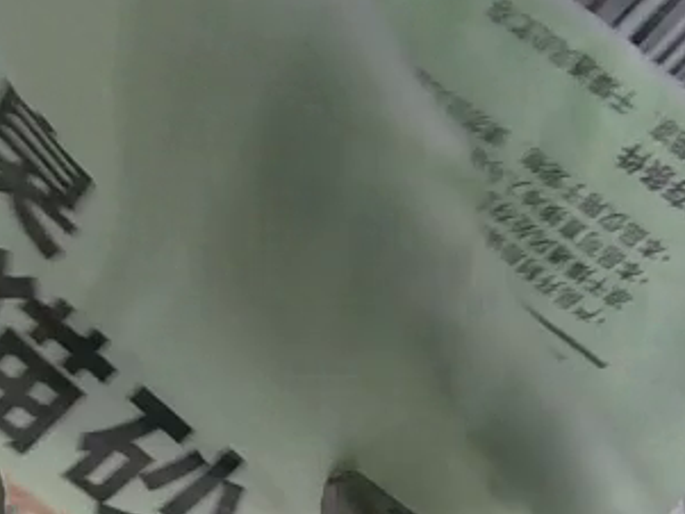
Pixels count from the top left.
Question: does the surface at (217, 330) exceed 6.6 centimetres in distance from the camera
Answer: yes

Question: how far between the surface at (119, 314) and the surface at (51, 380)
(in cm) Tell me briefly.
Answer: Just about 1.7 centimetres.

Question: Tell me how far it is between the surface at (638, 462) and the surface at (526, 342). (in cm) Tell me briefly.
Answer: Just about 2.8 centimetres.

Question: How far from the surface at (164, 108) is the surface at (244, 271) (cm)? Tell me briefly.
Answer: Roughly 2.8 centimetres.

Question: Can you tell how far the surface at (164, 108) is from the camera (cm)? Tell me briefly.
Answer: The camera is 14.3 centimetres from the surface at (164, 108).

